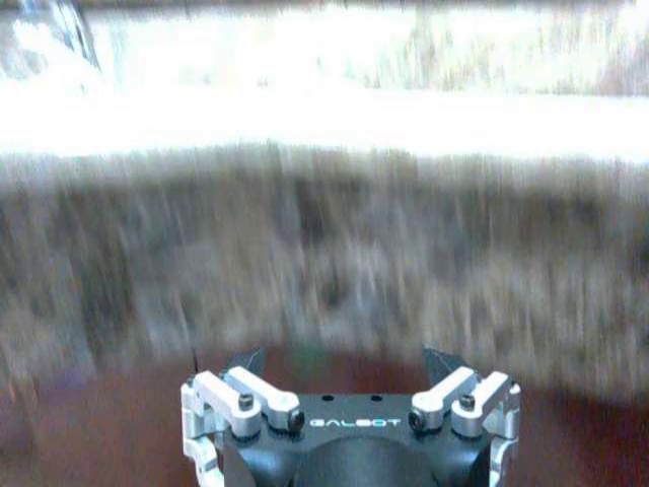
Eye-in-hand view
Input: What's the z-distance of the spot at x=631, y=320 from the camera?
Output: 13.4 in
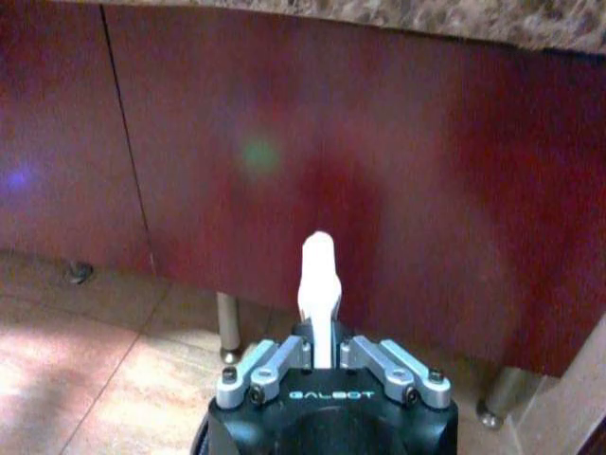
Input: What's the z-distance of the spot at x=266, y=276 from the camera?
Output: 23.1 in
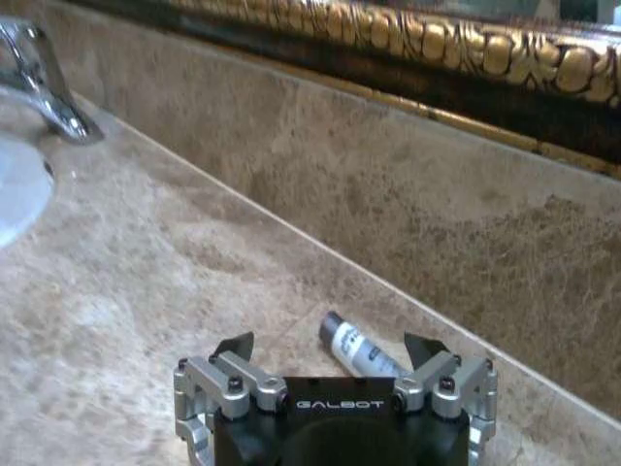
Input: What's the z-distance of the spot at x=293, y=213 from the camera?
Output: 14.0 in
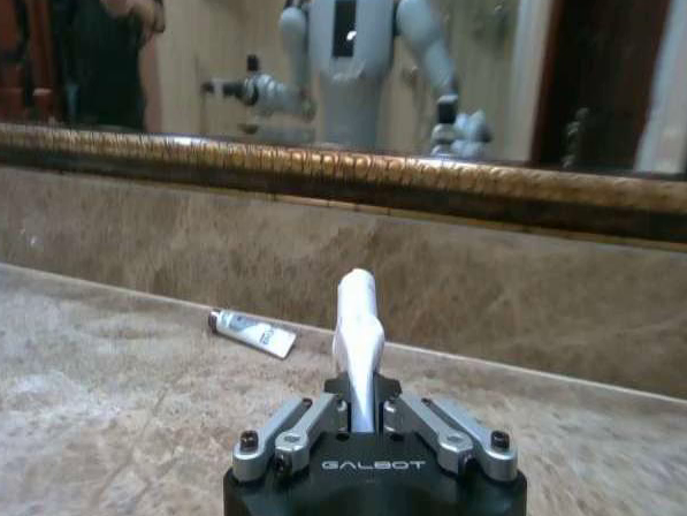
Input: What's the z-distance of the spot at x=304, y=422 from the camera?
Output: 5.7 in
